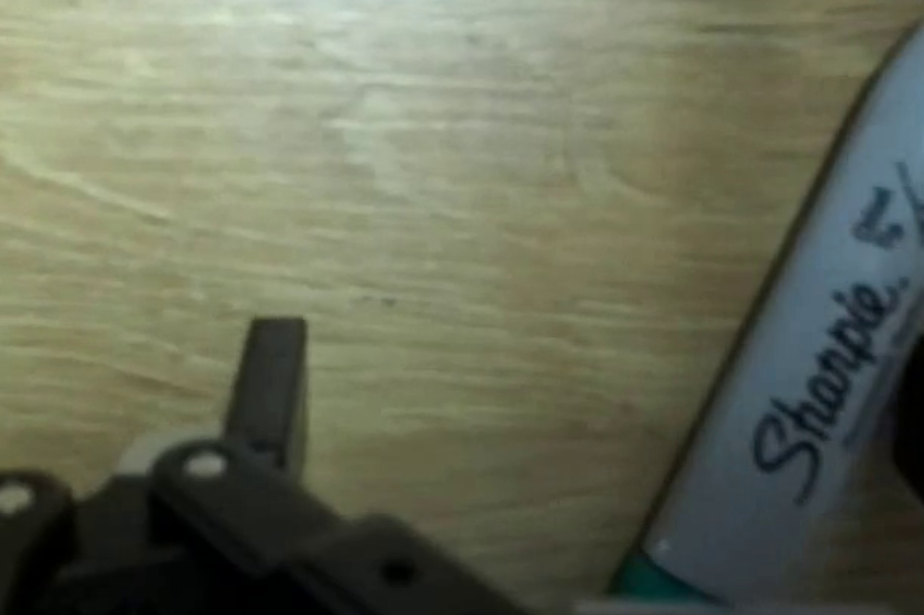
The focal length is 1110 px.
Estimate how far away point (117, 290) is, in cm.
15.4
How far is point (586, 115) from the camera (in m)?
0.155
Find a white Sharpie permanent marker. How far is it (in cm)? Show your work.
Position in the image: (805, 385)
Edge pixels: (769, 285), (906, 354)
Size in pixels = sqrt((906 - 769)^2 + (354 - 285)^2) = 153 px
Real size ≈ 2.0 cm
Distance from the camera = focal length * real size / size in pixels = 1110 * 2.0 / 153 = 14.5 cm
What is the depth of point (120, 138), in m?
0.151
